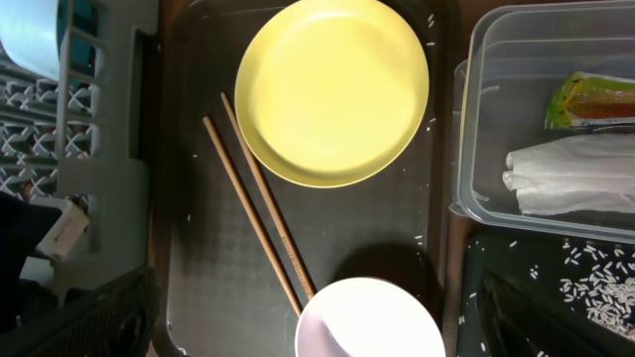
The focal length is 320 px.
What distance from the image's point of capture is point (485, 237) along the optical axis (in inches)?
10.95

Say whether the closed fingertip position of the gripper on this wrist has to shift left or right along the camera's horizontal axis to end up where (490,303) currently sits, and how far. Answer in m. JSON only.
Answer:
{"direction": "right", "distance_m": 0.049}

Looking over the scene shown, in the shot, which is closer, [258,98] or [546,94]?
[546,94]

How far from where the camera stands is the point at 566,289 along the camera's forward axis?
0.261 m

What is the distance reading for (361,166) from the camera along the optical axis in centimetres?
30.5

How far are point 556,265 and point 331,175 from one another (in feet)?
0.668

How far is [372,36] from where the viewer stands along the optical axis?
30.8 cm

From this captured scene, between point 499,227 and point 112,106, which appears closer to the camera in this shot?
point 499,227

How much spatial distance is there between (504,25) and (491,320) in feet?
0.617

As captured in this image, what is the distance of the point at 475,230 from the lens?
0.280m

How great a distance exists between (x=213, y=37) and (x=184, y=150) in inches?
5.12

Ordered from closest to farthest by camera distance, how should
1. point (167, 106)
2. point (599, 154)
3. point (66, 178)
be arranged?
point (599, 154), point (66, 178), point (167, 106)

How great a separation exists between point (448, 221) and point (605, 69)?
16.7cm

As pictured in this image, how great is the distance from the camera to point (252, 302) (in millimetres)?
331

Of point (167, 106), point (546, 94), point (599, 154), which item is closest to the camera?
point (599, 154)

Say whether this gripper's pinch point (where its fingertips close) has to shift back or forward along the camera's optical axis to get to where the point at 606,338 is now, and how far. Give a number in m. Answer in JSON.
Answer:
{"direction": "back", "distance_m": 0.037}

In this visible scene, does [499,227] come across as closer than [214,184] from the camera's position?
Yes

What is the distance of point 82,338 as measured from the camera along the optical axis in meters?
0.066

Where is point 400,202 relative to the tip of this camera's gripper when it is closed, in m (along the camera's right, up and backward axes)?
(0.079, 0.011, -0.203)

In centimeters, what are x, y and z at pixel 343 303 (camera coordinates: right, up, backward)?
(2.6, -11.4, -28.9)

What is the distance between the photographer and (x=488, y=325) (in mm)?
90

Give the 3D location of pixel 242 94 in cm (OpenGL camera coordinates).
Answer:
(-7.4, 8.4, -32.9)

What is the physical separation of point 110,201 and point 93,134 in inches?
2.83

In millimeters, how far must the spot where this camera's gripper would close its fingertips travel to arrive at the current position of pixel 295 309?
241

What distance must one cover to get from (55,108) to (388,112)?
398 mm

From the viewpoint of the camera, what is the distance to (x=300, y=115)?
32.5 centimetres

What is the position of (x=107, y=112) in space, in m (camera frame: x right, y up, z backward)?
(-0.211, 0.066, -0.325)
